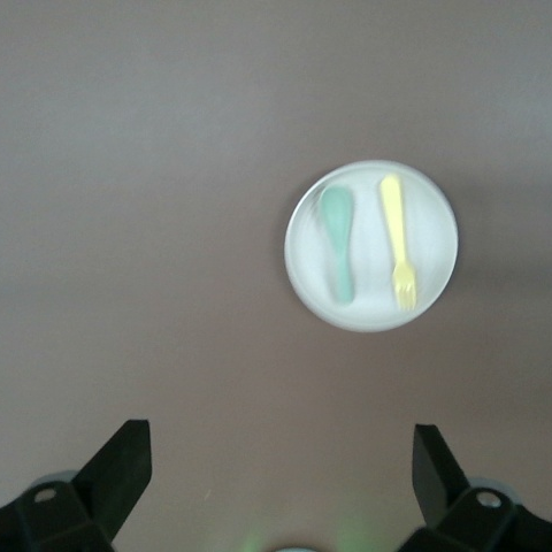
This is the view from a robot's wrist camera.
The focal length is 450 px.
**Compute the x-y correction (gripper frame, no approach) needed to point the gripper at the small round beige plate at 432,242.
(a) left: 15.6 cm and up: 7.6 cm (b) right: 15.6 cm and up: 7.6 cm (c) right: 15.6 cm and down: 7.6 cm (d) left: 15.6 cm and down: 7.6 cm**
(b) right: 15.6 cm and up: 7.6 cm

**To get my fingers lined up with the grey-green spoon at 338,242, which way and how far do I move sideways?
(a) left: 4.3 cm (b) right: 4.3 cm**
(b) right: 4.3 cm

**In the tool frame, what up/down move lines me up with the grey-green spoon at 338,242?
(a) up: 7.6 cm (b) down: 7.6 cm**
(a) up: 7.6 cm

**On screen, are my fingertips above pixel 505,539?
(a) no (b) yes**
(b) yes

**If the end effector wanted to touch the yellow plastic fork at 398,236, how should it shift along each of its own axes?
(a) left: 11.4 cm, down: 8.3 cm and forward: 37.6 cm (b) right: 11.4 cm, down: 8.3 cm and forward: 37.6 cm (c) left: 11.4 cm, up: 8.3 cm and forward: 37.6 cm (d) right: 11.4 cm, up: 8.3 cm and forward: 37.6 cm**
(d) right: 11.4 cm, up: 8.3 cm and forward: 37.6 cm

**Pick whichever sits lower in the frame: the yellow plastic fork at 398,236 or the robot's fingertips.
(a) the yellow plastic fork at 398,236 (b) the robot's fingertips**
(b) the robot's fingertips

